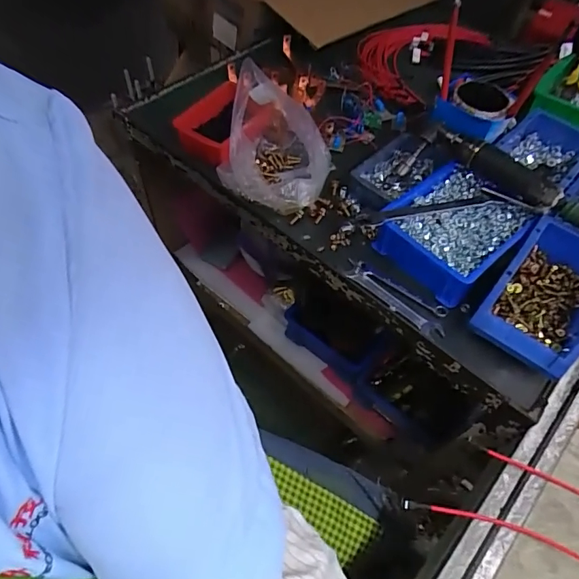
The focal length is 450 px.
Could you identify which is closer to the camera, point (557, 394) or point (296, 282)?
point (557, 394)

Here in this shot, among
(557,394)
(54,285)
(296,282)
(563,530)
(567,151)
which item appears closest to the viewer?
(54,285)

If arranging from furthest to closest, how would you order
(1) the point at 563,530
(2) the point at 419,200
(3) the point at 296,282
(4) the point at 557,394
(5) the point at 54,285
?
1. (3) the point at 296,282
2. (2) the point at 419,200
3. (4) the point at 557,394
4. (1) the point at 563,530
5. (5) the point at 54,285

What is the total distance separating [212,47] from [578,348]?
88.6 centimetres

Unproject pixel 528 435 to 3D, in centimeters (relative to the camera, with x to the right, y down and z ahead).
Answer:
(26.4, 16.1, 49.5)

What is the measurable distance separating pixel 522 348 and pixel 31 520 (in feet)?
1.638

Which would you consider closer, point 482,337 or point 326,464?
point 482,337

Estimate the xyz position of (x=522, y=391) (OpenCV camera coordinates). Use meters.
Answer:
(0.271, 0.119, 0.521)

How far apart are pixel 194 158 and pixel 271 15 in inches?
13.34

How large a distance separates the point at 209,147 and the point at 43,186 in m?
0.530

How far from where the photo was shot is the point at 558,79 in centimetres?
77.2

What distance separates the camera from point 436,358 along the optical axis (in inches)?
21.62

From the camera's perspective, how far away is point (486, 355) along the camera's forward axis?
53.7cm

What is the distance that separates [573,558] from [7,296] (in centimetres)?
53.1

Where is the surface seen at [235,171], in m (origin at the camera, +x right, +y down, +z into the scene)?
(-0.074, -0.162, 0.618)

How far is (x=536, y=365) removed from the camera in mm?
511

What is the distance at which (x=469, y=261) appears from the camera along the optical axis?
0.565 metres

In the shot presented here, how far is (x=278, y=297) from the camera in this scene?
3.187 feet

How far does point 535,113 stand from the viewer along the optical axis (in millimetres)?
687

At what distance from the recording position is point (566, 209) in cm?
55.2

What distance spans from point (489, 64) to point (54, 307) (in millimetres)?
940

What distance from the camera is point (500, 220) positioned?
23.75 inches

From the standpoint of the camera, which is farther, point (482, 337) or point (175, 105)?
point (175, 105)
